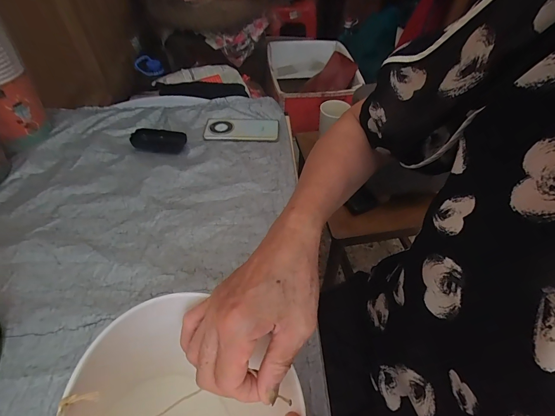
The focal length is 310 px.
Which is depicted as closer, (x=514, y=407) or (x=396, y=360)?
(x=514, y=407)

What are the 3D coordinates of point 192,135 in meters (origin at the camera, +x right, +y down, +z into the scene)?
(-0.189, -0.160, 0.682)

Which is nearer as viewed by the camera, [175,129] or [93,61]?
[175,129]

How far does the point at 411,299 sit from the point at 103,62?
1.124 metres

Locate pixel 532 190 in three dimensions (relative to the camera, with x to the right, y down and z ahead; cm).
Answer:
(16.4, -1.1, 19.8)

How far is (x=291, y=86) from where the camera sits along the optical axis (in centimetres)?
165.0

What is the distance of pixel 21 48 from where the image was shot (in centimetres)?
86.2

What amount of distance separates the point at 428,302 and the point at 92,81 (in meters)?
1.174

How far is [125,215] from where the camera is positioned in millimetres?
509

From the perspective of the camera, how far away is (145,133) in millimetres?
636

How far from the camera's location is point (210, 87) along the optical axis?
1123 mm

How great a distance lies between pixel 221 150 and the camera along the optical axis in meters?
0.633

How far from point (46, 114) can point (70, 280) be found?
43.0 centimetres

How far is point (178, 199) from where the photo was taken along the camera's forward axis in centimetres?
53.9

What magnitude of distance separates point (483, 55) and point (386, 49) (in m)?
1.681

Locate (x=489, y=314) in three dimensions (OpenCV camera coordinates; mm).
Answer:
(145, 73, 209)

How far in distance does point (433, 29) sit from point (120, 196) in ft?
5.613

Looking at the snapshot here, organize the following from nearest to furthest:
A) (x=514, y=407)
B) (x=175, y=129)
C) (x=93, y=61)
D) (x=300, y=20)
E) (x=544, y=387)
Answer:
(x=544, y=387) < (x=514, y=407) < (x=175, y=129) < (x=93, y=61) < (x=300, y=20)

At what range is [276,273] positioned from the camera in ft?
0.721

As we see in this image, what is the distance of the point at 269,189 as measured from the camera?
0.561 metres

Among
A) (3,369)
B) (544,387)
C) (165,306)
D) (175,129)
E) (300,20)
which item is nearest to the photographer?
(544,387)

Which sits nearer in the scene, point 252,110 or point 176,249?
point 176,249

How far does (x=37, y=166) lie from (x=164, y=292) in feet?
1.264
